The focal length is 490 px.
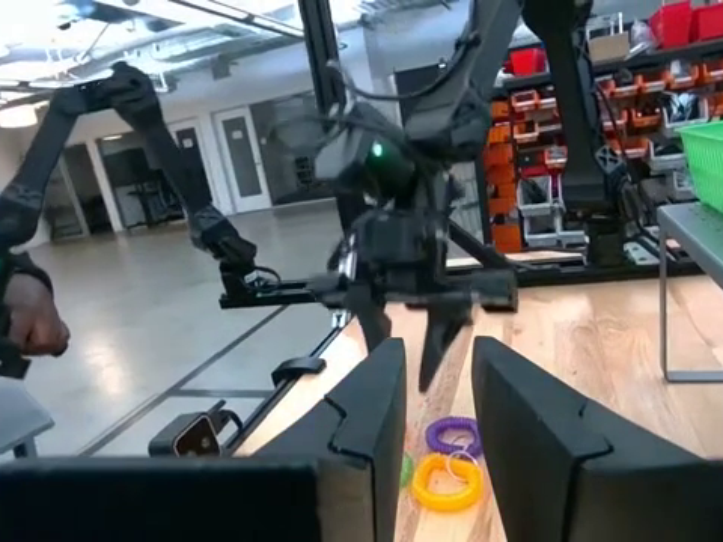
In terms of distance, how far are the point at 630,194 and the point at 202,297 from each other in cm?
350.0

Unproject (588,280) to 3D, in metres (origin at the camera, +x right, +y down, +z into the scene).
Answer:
(0.311, 0.013, 0.651)

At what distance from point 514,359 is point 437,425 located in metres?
0.344

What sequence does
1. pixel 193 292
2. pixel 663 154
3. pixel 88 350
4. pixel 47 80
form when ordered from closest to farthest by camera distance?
pixel 663 154 < pixel 88 350 < pixel 193 292 < pixel 47 80

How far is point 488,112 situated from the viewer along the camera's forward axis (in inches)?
18.10

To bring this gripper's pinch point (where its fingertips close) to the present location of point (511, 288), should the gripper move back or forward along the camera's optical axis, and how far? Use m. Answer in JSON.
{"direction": "forward", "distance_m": 0.270}

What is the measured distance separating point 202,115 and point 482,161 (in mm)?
3273

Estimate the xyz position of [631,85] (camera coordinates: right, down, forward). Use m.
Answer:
(1.064, -0.732, 1.853)

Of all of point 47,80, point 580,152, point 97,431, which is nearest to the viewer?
point 580,152

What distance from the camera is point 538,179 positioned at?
7.642 feet

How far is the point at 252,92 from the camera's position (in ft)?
15.111

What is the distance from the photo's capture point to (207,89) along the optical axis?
4.653 metres

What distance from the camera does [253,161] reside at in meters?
4.798

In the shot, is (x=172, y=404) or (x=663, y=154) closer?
(x=663, y=154)

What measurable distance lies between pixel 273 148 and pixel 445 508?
4.673 m

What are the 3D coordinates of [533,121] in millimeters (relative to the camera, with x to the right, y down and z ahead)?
(810, -703, 2241)

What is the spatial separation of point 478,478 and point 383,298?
16.2 cm

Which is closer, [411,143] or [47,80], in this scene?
[411,143]

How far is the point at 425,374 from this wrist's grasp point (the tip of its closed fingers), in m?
0.296

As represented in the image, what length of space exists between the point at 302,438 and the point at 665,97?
2.228 m

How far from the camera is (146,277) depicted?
4.584 m

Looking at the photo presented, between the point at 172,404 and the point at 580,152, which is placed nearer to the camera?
the point at 580,152

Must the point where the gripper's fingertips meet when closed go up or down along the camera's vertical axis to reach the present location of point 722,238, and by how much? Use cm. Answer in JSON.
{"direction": "up", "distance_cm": 3.8}

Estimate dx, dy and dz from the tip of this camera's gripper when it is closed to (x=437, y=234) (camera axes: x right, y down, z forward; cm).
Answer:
(4.6, -4.9, 29.1)

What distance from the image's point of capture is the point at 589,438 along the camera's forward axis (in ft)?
0.198

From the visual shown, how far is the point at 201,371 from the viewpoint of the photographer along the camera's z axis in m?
2.534

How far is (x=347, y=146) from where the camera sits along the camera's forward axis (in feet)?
1.331
